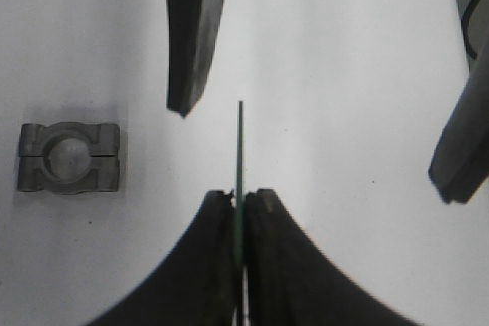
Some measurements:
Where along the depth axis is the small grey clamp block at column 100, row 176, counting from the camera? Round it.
The camera is 27 cm from the small grey clamp block at column 100, row 176.
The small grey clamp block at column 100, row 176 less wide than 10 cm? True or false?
true
